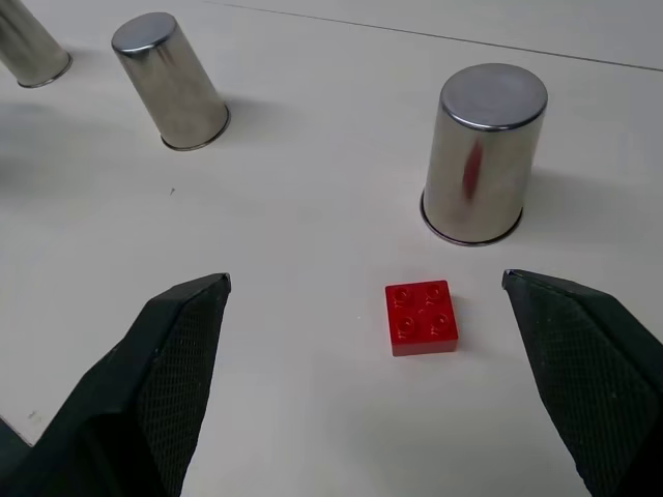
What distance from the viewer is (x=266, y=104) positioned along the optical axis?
0.33 m

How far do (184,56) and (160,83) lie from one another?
0.96 inches

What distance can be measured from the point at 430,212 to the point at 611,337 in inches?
6.95

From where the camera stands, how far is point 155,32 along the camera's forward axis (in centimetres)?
26.0

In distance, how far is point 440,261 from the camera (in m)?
0.23

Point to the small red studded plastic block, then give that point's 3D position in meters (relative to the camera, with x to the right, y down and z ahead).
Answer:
[422, 318], at (0.045, 0.033, 0.190)

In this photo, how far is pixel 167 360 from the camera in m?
0.07

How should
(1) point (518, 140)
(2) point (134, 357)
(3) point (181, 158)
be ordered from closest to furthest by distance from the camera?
(2) point (134, 357), (1) point (518, 140), (3) point (181, 158)

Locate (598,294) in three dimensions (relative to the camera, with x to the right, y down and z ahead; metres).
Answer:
(0.052, 0.009, 0.077)

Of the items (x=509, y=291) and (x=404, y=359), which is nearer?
(x=509, y=291)

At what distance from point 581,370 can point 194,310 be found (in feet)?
0.23

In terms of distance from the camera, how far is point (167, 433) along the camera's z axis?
6.4cm

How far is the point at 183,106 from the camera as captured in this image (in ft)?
0.94

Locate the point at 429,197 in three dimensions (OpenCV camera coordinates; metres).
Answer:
(0.059, -0.029, 0.235)

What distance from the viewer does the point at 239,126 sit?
1.049ft

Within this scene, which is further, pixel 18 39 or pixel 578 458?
pixel 18 39

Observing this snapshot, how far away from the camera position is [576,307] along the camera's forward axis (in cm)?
7.4
